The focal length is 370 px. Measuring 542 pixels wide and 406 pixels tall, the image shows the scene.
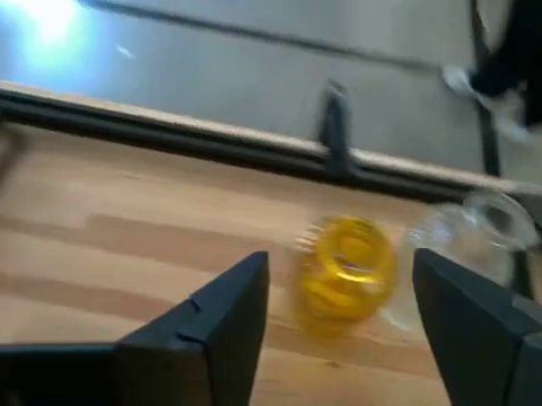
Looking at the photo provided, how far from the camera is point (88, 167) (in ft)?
1.08

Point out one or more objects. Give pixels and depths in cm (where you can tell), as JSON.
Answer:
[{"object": "clear vase", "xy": [480, 230]}, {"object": "yellow vase", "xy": [348, 265], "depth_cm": 19.4}]

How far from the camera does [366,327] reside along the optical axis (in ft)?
0.86

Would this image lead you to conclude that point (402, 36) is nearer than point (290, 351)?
No

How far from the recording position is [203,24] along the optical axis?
1.83 metres

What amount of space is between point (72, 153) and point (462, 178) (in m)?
0.34

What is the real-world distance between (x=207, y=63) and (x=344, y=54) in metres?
0.66

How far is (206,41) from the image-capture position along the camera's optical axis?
69.67 inches

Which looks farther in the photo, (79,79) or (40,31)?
(40,31)

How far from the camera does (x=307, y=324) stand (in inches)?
10.41

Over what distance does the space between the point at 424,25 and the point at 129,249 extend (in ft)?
6.93

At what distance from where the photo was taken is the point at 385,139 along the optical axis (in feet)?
4.89

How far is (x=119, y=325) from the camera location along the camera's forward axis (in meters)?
0.26

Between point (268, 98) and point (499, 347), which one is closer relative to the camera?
point (499, 347)

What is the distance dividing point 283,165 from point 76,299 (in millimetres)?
186

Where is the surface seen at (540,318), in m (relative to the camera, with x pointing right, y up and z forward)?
(0.047, -0.020, 0.059)

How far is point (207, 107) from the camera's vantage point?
1.56 metres

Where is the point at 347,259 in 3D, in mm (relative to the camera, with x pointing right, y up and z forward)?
(42, -31, 196)
